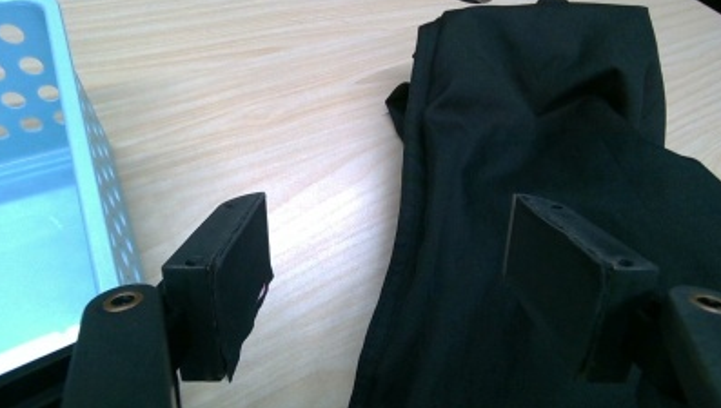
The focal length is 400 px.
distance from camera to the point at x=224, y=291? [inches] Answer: 2.8 in
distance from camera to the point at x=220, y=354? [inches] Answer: 2.8 in
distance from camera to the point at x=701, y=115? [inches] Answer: 12.5 in
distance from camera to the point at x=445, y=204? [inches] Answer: 8.4 in
